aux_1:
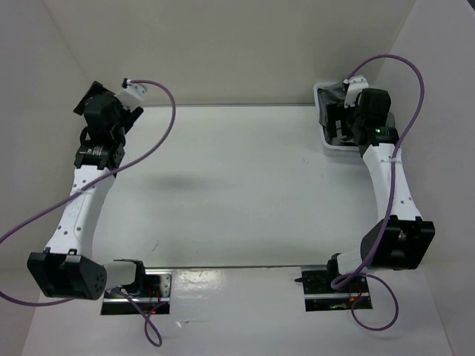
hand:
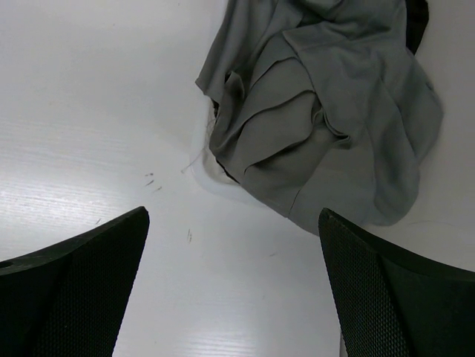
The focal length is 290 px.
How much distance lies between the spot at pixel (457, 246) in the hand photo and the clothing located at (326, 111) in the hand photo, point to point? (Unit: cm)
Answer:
21.2 cm
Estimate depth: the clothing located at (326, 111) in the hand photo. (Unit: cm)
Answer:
38.4 cm
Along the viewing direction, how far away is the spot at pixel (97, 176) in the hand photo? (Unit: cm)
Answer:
37.8 cm
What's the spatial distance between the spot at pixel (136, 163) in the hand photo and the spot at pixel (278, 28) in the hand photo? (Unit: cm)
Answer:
27.2 cm
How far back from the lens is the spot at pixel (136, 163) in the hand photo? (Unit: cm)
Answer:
39.0 cm
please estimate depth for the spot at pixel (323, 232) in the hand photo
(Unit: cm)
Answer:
13.9 cm
